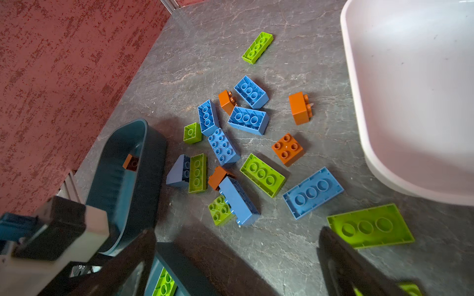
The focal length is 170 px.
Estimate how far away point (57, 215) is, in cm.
12.4
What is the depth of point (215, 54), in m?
0.425
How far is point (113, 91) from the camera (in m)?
0.640
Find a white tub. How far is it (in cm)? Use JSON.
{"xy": [408, 41], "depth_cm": 21.3}
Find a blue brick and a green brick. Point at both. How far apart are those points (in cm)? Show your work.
Blue brick: pixel (320, 187), depth: about 20.3 cm
Green brick: pixel (259, 172), depth: about 24.7 cm
Difference in the image plane: about 6.8 cm
Depth difference = 24.7 - 20.3 = 4.4 cm
Total distance = sqrt(difference in the image plane^2 + depth difference^2) = sqrt(6.8^2 + 4.4^2) = 8.1 cm
